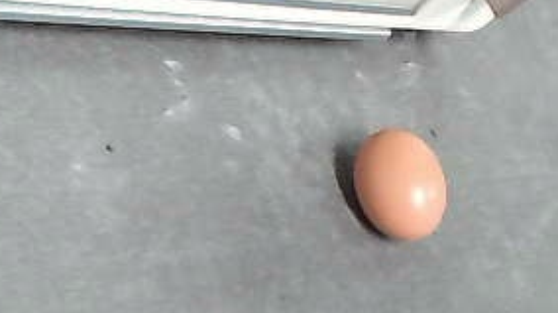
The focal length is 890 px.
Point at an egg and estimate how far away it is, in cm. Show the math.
Position in the image: (397, 172)
Edge pixels: (399, 130), (399, 237)
Apparent size = 237 − 130 = 107 px
True size ≈ 5.6 cm
Distance = focal length × true size / apparent size = 890 × 5.6 / 107 = 46.6 cm
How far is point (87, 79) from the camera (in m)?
0.41
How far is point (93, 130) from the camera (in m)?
0.40
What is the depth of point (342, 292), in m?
0.43
